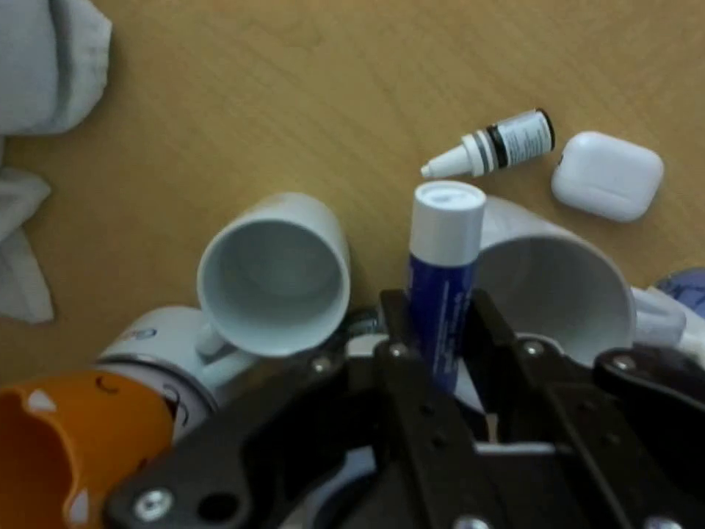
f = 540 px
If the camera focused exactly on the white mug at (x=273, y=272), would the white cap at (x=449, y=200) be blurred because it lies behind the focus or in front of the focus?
In front of the focus.
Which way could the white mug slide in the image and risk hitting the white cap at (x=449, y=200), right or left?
Right.
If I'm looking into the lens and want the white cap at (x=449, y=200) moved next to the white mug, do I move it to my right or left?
Right.
